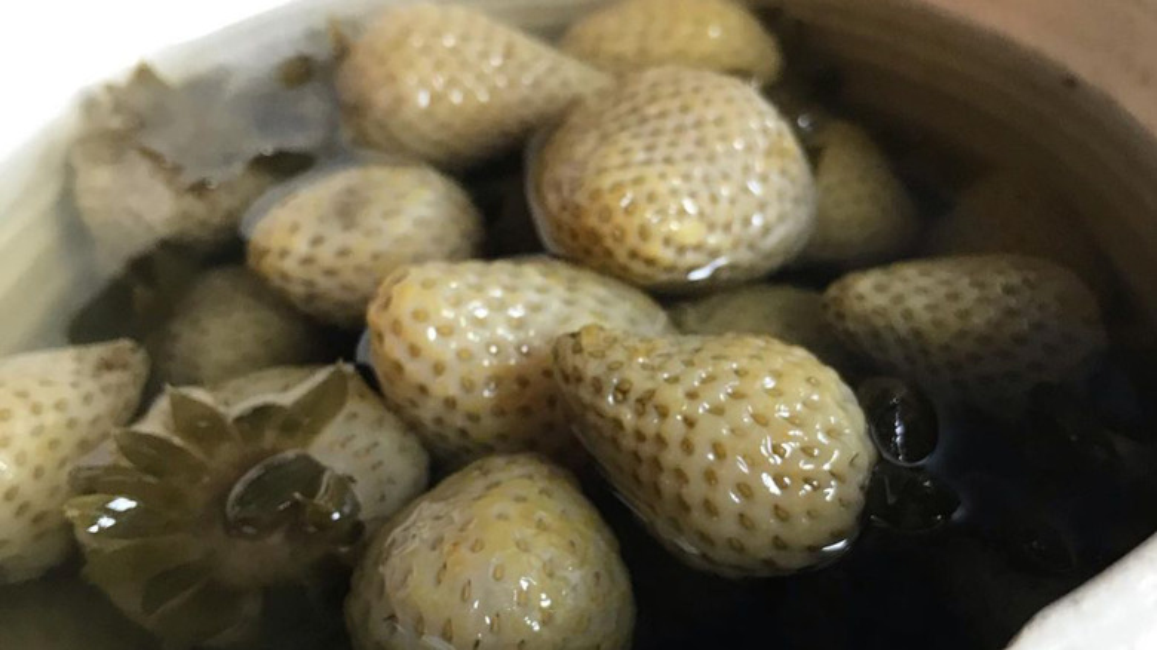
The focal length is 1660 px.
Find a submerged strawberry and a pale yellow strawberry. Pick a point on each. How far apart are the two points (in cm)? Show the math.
Submerged strawberry: pixel (229, 503), depth ≈ 17.0 cm
Pale yellow strawberry: pixel (721, 445), depth ≈ 15.7 cm
Difference in the image plane ≈ 5.0 cm
Depth difference = 17.0 − 15.7 = 1.3 cm
Distance = √(difference in the image plane² + depth difference²) = √(5.0² + 1.3²) = 5.2 cm
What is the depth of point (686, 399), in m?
0.159
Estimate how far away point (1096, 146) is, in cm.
19.9
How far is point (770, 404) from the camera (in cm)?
15.8
